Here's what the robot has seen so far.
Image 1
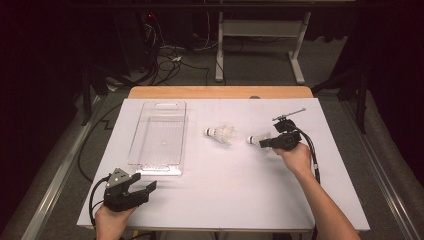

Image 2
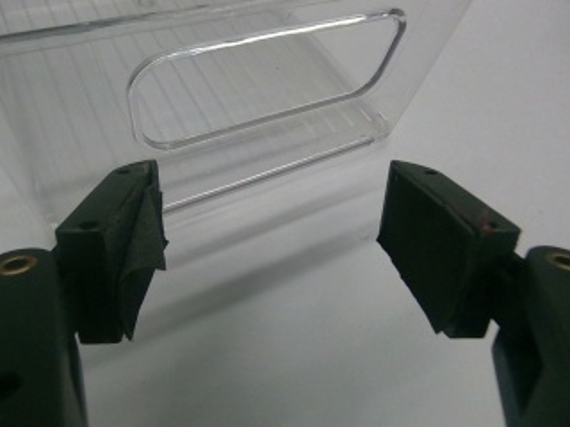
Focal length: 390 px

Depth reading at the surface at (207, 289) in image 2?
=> About 129mm from the camera.
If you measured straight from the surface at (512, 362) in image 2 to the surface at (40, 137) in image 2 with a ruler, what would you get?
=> Best guess: 159mm.
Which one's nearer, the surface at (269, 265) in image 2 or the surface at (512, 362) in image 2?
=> The surface at (512, 362) in image 2 is closest.
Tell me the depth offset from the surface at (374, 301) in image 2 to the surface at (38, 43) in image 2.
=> Close to -77mm.
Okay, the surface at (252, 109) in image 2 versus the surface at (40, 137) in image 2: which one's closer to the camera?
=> That would be the surface at (40, 137) in image 2.
